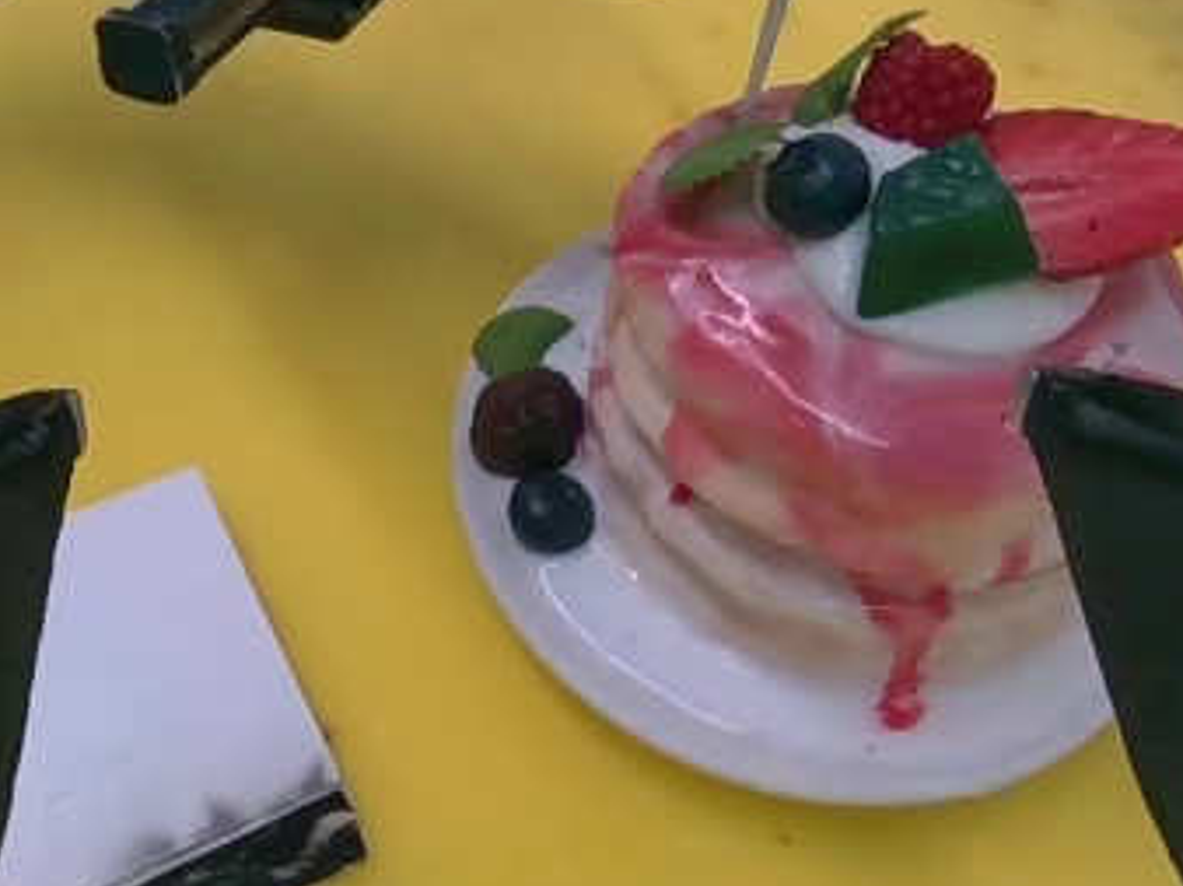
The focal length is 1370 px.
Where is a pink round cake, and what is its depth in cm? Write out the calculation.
Location: (810, 376)
Edges: (790, 646), (982, 68)
Span in pixels = √((982 − 790)² + (646 − 68)²) = 609 px
Real span ≈ 8.8 cm
Distance from the camera = focal length × real span ÷ span in pixels = 1370 × 8.8 ÷ 609 = 19.8 cm
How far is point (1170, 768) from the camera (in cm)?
8.2
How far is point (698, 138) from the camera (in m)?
0.211
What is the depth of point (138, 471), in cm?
24.5
